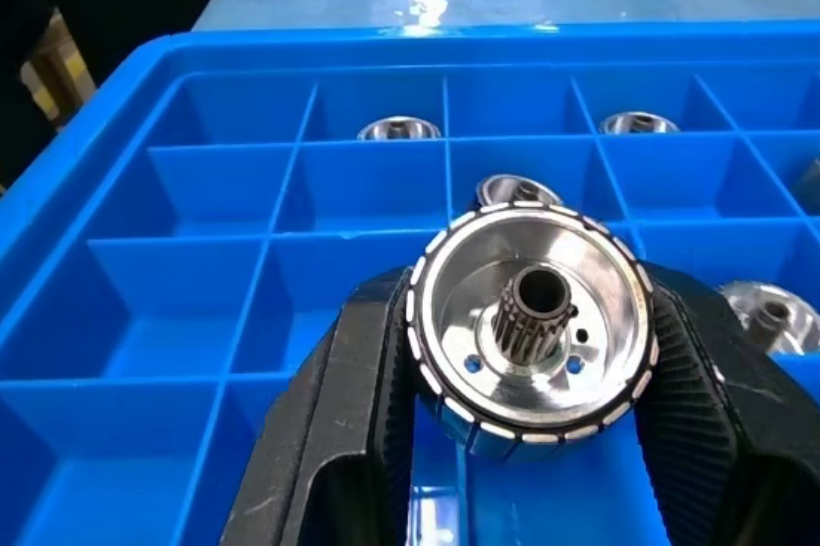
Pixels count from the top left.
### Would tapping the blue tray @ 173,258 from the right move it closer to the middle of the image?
No.

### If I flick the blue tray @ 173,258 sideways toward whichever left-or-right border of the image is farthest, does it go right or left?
Right.

